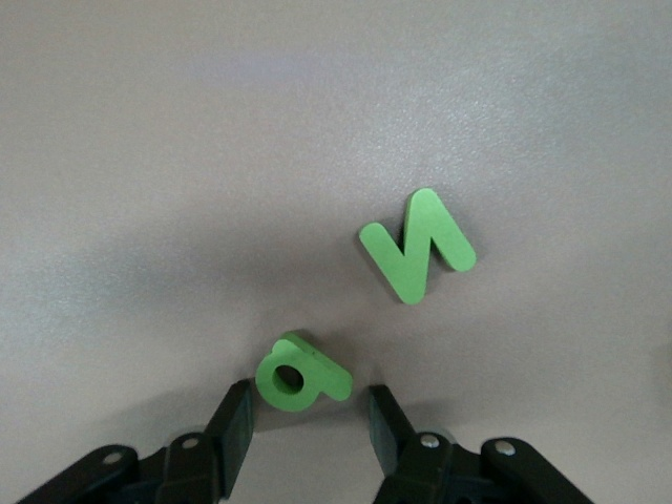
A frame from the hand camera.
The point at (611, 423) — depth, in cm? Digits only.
14.7

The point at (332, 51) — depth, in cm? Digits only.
13.7

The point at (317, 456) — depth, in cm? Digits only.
15.6

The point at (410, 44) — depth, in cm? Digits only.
13.5

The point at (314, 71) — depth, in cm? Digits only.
13.8

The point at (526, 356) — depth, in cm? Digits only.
14.6

